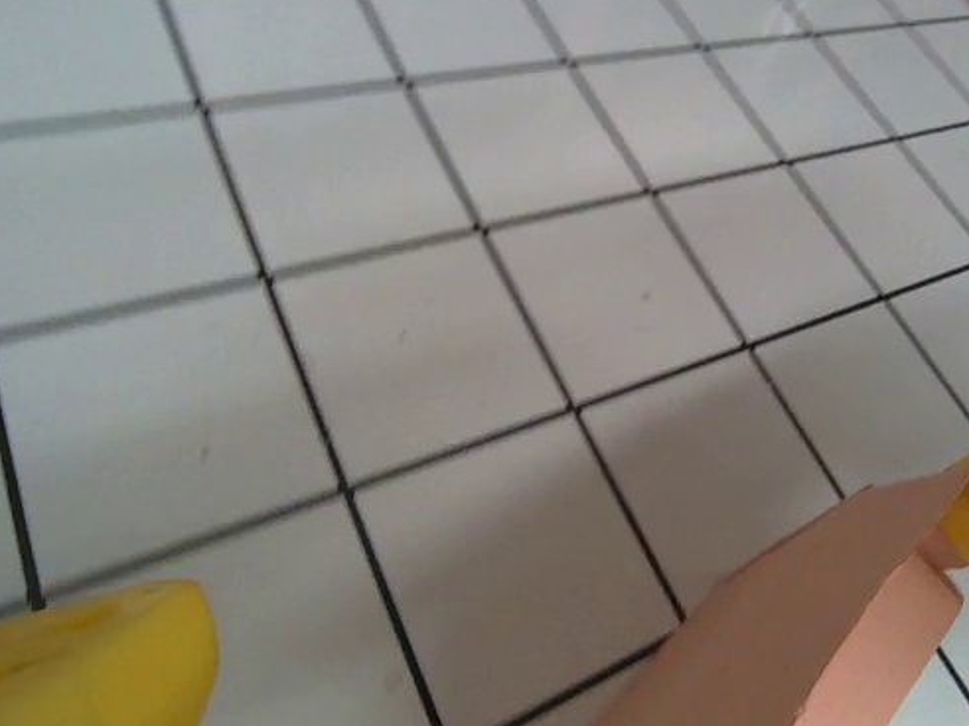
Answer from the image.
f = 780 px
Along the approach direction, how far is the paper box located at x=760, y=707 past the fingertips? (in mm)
46 millimeters in the pointing direction.
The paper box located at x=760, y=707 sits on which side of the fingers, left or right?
It's right for the paper box located at x=760, y=707.
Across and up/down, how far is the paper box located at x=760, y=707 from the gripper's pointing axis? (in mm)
You'd move 36 millimeters to the right and 74 millimeters down.
